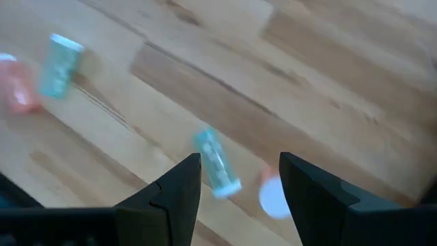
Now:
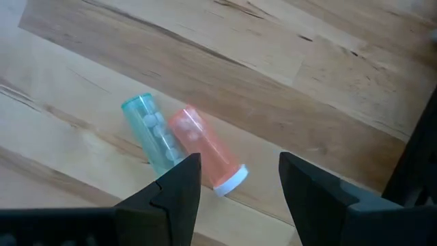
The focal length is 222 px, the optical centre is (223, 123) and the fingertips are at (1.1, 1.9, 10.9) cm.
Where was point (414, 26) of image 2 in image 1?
[432, 104]
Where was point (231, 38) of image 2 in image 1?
[275, 97]
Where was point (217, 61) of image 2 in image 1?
[261, 112]
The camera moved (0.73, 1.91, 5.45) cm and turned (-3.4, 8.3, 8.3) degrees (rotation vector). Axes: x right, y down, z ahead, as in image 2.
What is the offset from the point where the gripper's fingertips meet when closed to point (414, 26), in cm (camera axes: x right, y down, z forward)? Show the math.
Same point in image 1: (432, 104)
Lens distortion: small
Corrected for the turn = (432, 104) rotated by (3.4, -8.3, -8.3) degrees = (375, 69)
Shift in y = 69 - 26 = 43 px
Pixels from centre = 69 - 123 = -54 px
Depth = (focal length * move down - pixels from centre * move ahead) / shift = (222 * 1.91 - (-54) * 5.45) / 43 = (424.02 - (-294.3)) / 43 = 718.32 / 43 = 16.7 cm
Right of the camera: about 14.5 cm
Down from the camera: about -7.4 cm
From the fingertips = (right, down, depth) - fingertips = (14.5, -7.4, 16.7) - (1.1, 1.9, 10.9) = (13.4, -9.3, 5.8) cm
Between the fingers? no
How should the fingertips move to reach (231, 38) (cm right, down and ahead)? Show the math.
Same point in image 1: (275, 97)
Lens distortion: small
Corrected for the turn = (275, 97) rotated by (3.4, -8.3, -8.3) degrees = (237, 79)
Shift in y = 79 - 38 = 41 px
Pixels from centre = 79 - 123 = -44 px
Depth = (focal length * move down - pixels from centre * move ahead) / shift = (222 * 1.91 - (-44) * 5.45) / 41 = (424.02 - (-239.8)) / 41 = 663.82 / 41 = 16.2 cm
Right of the camera = (x - centre x) * depth / focal length = (231 - 223) * 16.2 / 222 = 0.6 cm
Down from the camera = (y - centre y) * depth / focal length = (38 - 123) * 16.2 / 222 = -6.2 cm
From the fingertips = (right, down, depth) - fingertips = (0.6, -6.2, 16.2) - (1.1, 1.9, 10.9) = (-0.5, -8.1, 5.3) cm
Between the fingers? no
